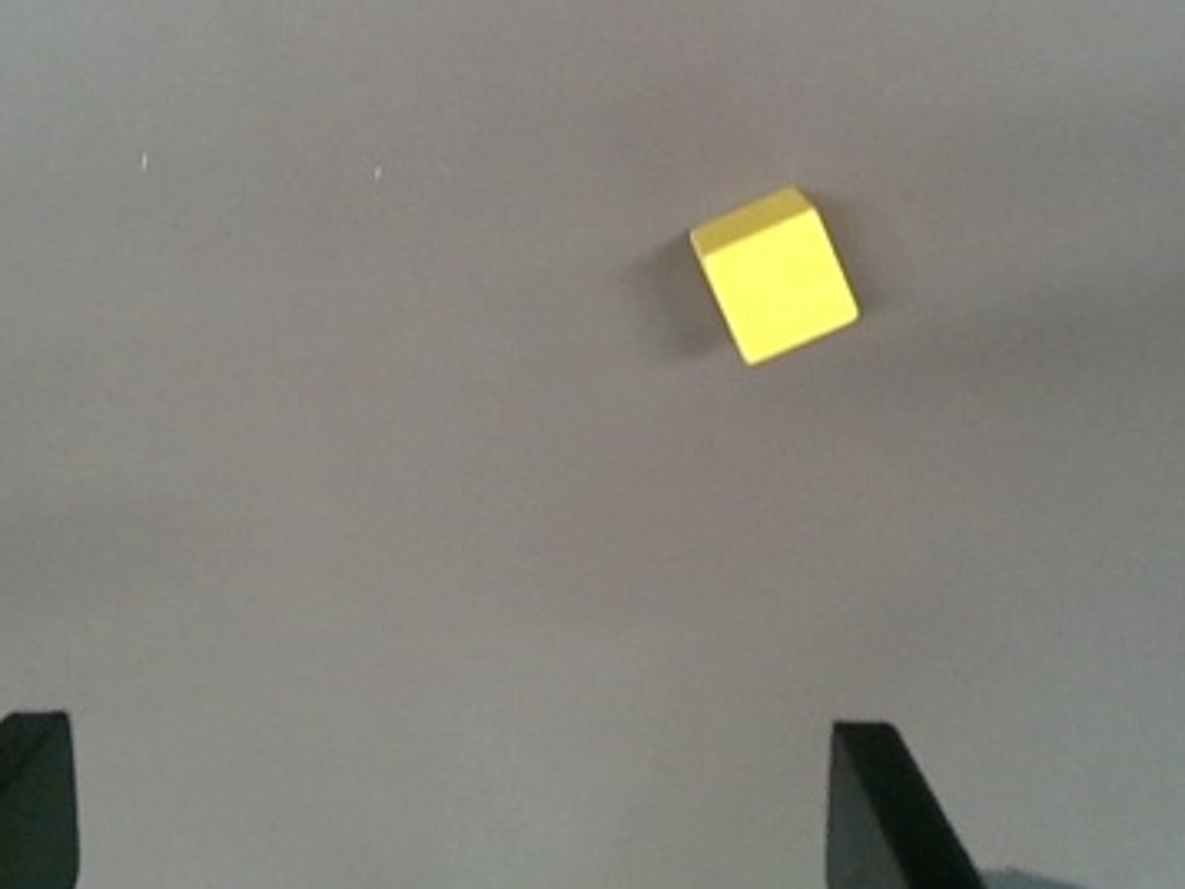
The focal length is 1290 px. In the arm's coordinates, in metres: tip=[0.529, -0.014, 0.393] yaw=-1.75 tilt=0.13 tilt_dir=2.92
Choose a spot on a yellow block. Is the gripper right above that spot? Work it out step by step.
Yellow block: at (775, 267)
Spot straight below the gripper: (518, 203)
Gap right in the picture ~ 0.102 m
Gap up in the picture ~ -0.020 m
Picture right, in the arm's axes = (cos(yaw), sin(yaw)) = (cos(-1.75), sin(-1.75)) = (-0.178, -0.984)
Picture up, in the arm's axes = (-sin(yaw), cos(yaw)) = (0.984, -0.178)
Move = gap right * picture right + gap up * picture up = 0.102 * (-0.178, -0.984) + (-0.020) * (0.984, -0.178) = (-0.038, -0.097) m
Goal = tip + move = (0.529, -0.014) + (-0.038, -0.097) = (0.491, -0.111) m
Distance to move = sqrt((-0.038)**2 + (-0.097)**2) = 0.104 m
Lined up (within 0.02 m)? 0.104 >= 0.02, so no
